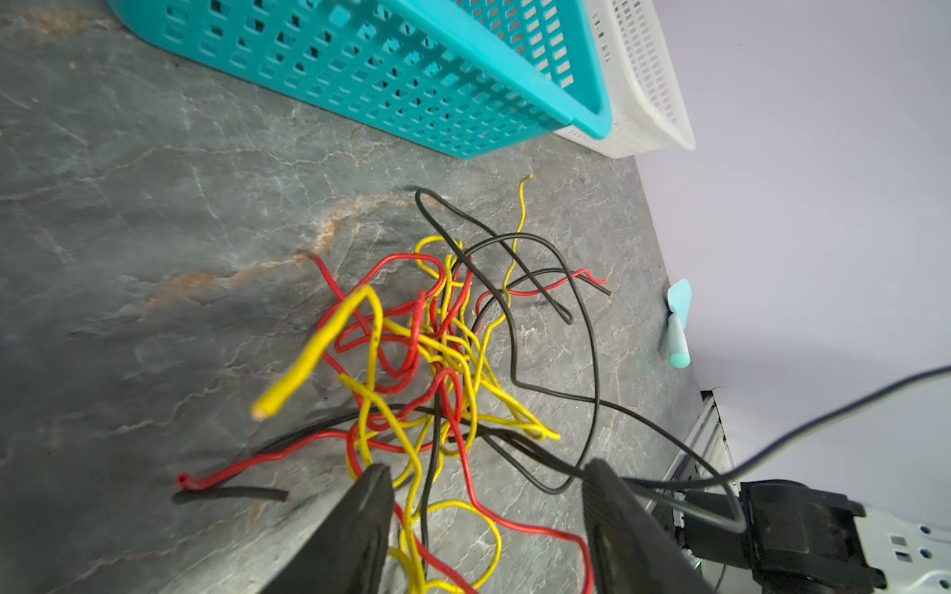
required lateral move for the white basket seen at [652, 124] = right
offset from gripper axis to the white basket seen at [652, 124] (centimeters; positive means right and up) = 18.2, 7.8
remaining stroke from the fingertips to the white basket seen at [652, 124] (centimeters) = 32.0
